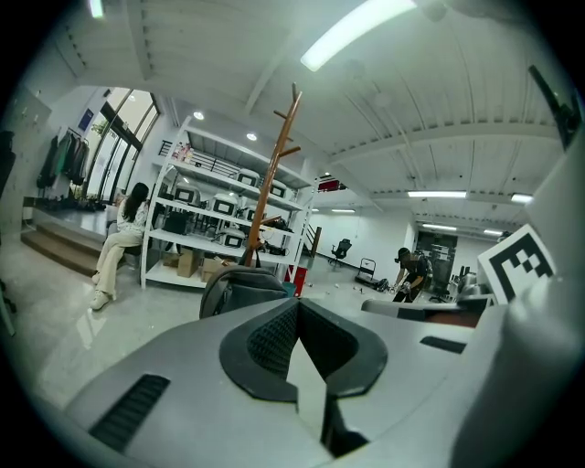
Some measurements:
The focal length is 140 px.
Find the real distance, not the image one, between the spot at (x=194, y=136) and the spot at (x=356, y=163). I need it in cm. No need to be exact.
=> 293 centimetres.
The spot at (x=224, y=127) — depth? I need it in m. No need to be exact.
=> 2.09 metres.
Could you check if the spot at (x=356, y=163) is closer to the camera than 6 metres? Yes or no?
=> Yes.
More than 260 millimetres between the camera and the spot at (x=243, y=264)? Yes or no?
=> Yes.
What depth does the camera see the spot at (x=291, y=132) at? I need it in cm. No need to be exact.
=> 219 centimetres.
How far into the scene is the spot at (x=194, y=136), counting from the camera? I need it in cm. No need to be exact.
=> 119 centimetres.
